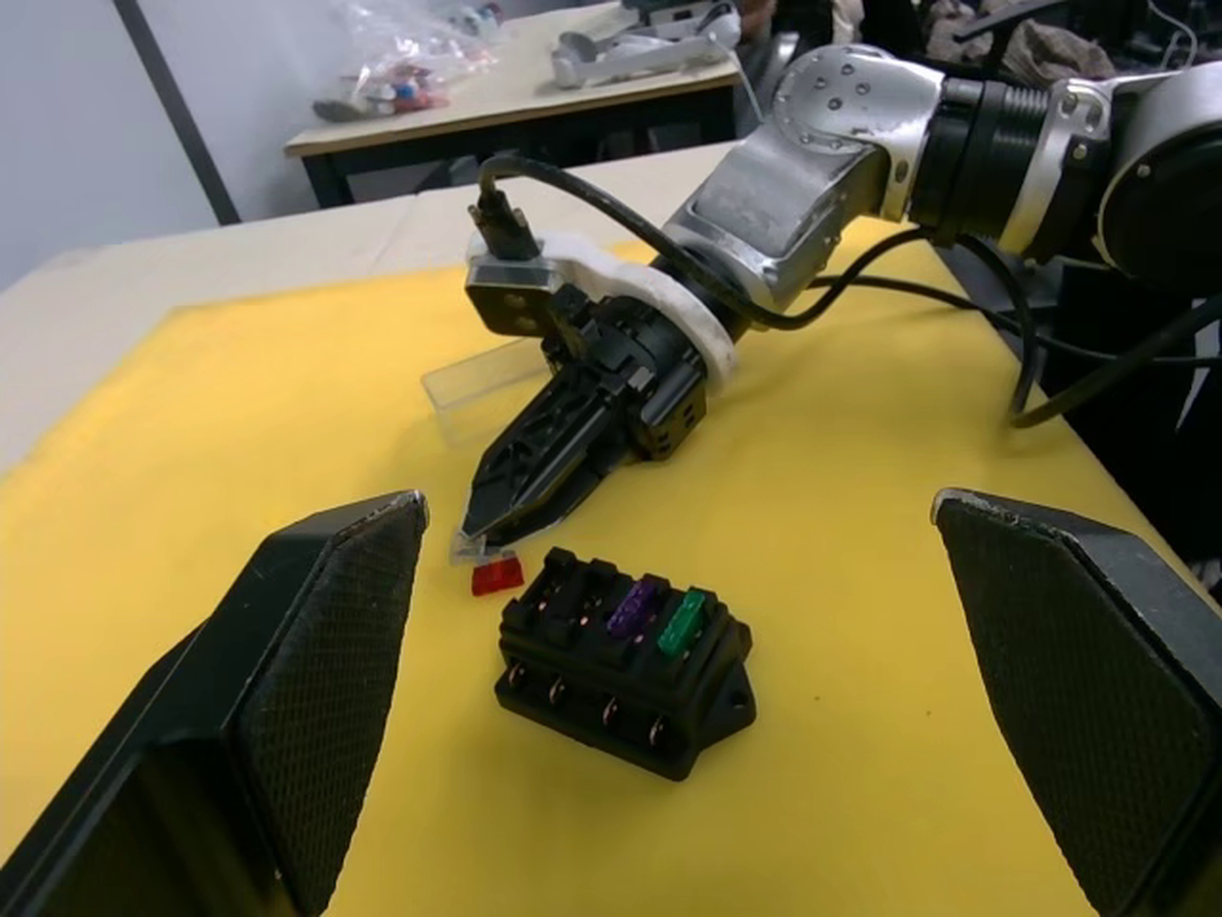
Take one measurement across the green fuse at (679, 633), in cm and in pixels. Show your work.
Real span ≈ 2.0 cm
Endpoints: (666, 655), (703, 594)
Span in pixels = √((703 - 666)² + (655 - 594)²) = 71 px
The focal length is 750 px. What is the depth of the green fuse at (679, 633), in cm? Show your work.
Depth = focal length · real span / span in pixels = 750 · 2.0 / 71 = 21.1 cm
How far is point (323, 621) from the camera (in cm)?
7.0
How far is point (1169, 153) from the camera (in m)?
0.23
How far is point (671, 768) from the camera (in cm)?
19.8
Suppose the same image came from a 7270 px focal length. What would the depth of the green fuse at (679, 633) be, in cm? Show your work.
Depth = focal length · real span / span in pixels = 7270 · 2.0 / 71 = 204.8 cm
